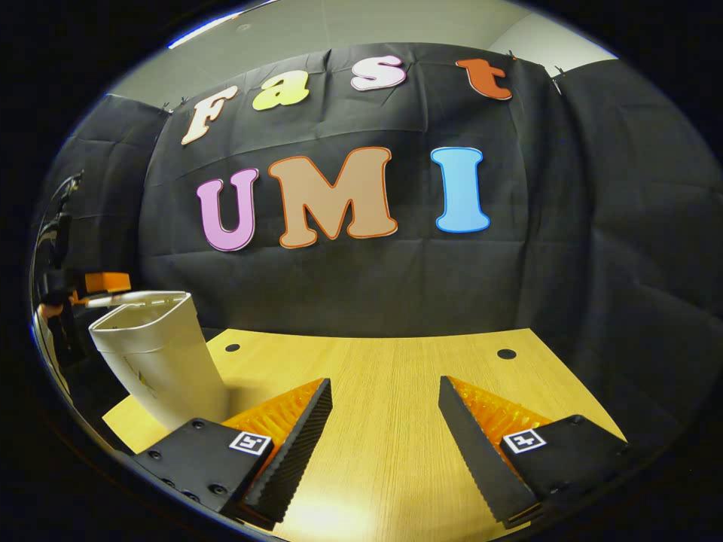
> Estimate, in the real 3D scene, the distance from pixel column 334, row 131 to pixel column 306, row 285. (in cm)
56.8 cm
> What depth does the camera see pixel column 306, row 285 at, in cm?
76.8 cm
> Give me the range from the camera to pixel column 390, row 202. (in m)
0.686 m
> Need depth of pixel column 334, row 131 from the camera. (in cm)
66.7 cm
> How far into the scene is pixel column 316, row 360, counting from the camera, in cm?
62.9 cm
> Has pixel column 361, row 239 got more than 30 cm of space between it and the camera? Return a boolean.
true
